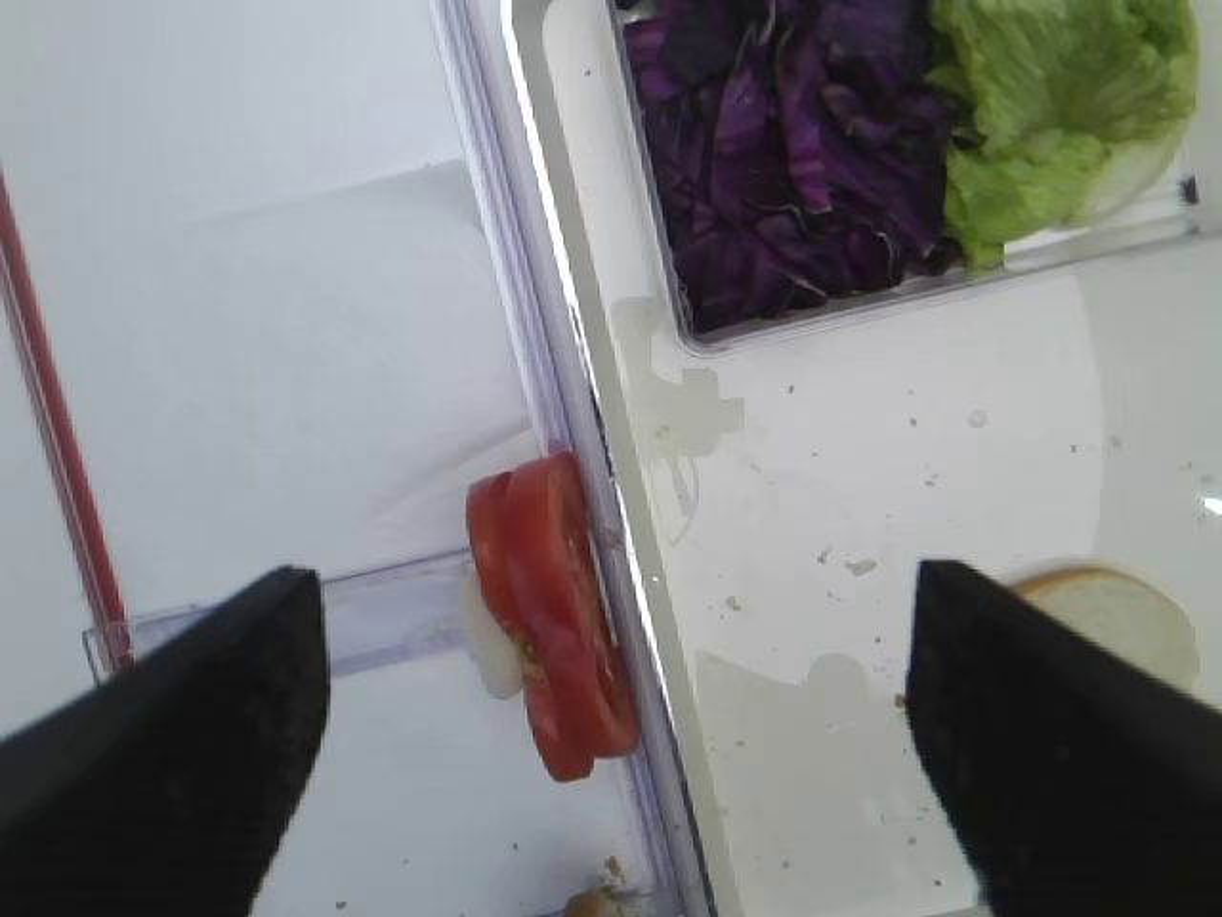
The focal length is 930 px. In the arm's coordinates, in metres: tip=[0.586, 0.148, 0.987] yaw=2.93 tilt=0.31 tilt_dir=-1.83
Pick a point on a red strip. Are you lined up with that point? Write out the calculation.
Red strip: pixel (44, 386)
Spot straight below the gripper: (601, 460)
Error right in the image: about -0.190 m
Error up in the image: about 0.026 m
Image right, in the arm's axes = (cos(yaw), sin(yaw)) = (cos(2.93), sin(2.93)) = (-0.978, 0.210)
Image up, in the arm's axes = (-sin(yaw), cos(yaw)) = (-0.210, -0.978)
Move = error right * image right + error up * image up = -0.190 * (-0.978, 0.210) + 0.026 * (-0.210, -0.978) = (0.180, -0.065) m
Target = tip + move = (0.586, 0.148) + (0.180, -0.065) = (0.766, 0.083) m
Length of the move = sqrt(0.180^2 + (-0.065)^2) = 0.191 m
Lined up (within 0.02 m)? 0.191 >= 0.02, so no
